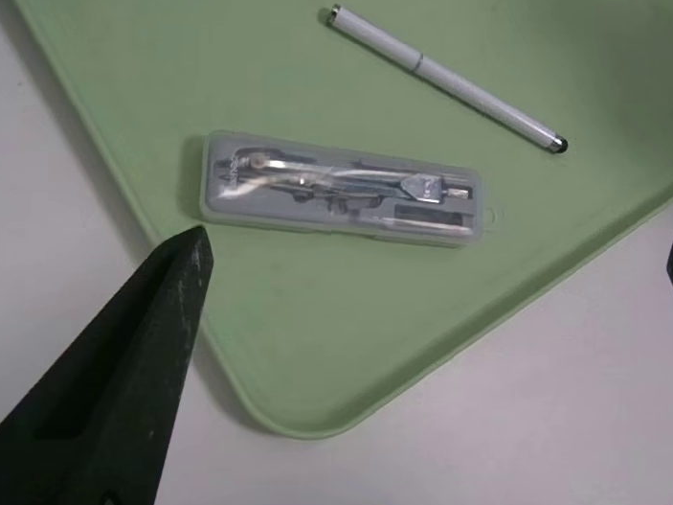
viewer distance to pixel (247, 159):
9.9 inches
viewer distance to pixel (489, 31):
12.6 inches
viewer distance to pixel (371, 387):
10.5 inches
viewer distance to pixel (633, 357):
12.4 inches
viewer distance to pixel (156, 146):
10.1 inches
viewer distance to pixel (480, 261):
11.6 inches
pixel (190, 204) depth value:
10.1 inches
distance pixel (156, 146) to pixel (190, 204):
1.1 inches
